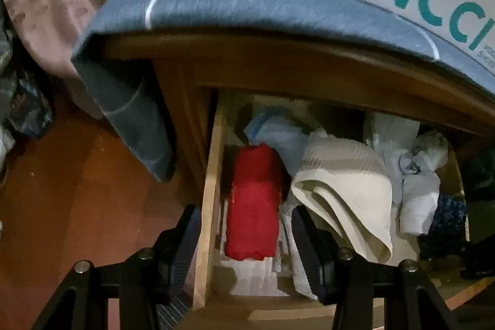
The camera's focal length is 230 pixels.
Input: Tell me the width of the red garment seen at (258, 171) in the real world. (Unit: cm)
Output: Approximately 5.2cm
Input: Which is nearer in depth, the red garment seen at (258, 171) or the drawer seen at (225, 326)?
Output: The drawer
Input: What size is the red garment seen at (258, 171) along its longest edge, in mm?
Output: Approximately 124mm
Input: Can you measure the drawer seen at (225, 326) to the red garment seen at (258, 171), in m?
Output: Approximately 0.155m
